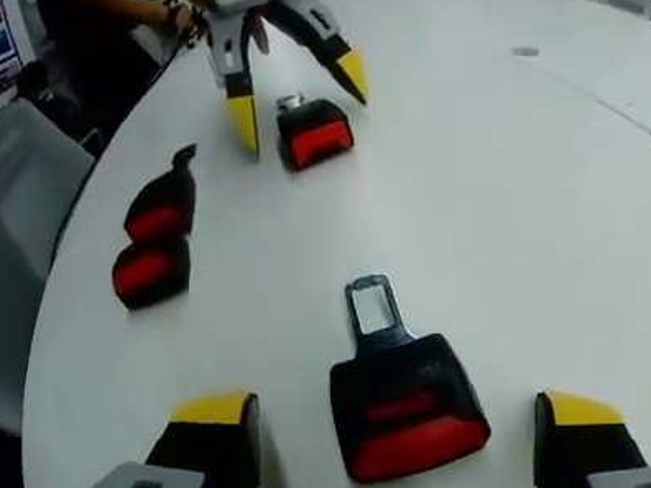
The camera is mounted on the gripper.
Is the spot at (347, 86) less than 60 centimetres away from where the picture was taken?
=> Yes.
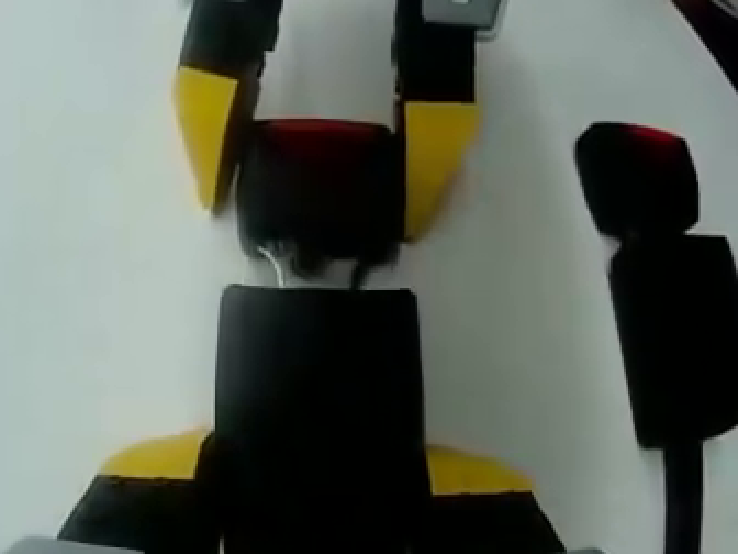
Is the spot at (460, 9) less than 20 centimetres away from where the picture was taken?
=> Yes.
